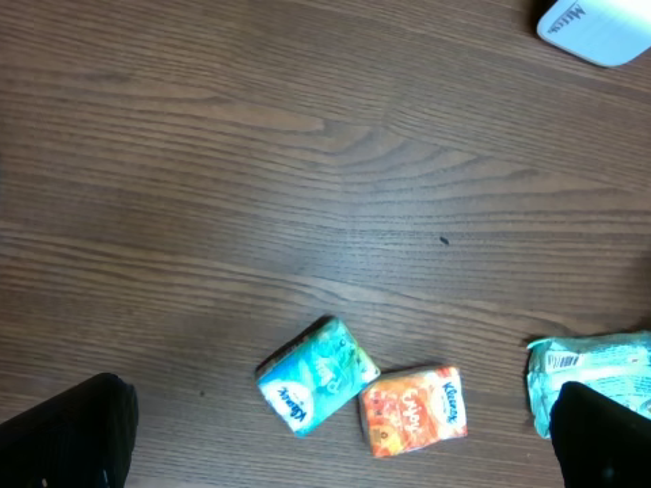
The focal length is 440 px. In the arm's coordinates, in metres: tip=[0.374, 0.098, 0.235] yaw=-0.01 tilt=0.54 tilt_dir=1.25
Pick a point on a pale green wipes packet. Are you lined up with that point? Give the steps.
Pale green wipes packet: at (606, 361)
Where the gripper would land: (279, 306)
Gap right in the image ≈ 0.250 m
Gap up in the image ≈ -0.041 m
Image right, in the arm's axes = (cos(yaw), sin(yaw)) = (cos(-0.01), sin(-0.01)) = (1.000, -0.010)
Image up, in the arm's axes = (-sin(yaw), cos(yaw)) = (0.010, 1.000)
Move = gap right * image right + gap up * image up = 0.250 * (1.000, -0.010) + (-0.041) * (0.010, 1.000) = (0.250, -0.044) m
Goal = tip + move = (0.374, 0.098) + (0.250, -0.044) = (0.624, 0.054) m
Length of the move = sqrt(0.250^2 + (-0.044)^2) = 0.254 m
Lined up (within 0.02 m)? 0.254 >= 0.02, so no
